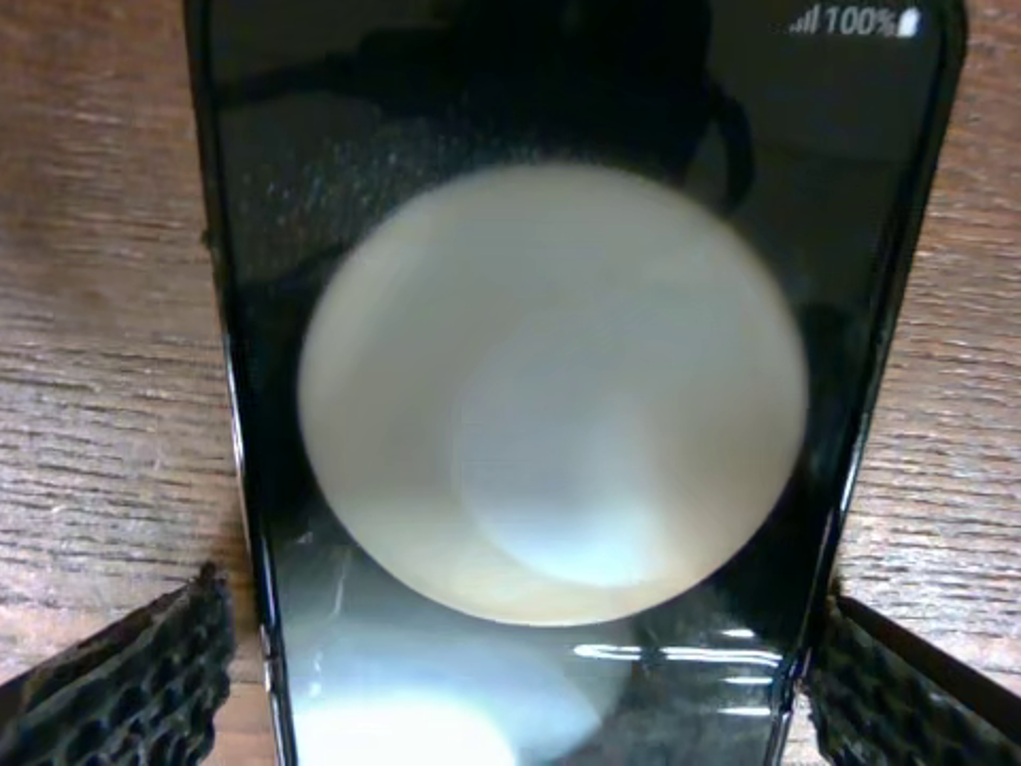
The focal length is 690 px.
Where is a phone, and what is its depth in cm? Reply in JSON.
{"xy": [758, 103], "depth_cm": 7.0}
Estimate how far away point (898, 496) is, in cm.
8.9
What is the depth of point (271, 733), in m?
0.10
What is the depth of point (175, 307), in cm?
8.1
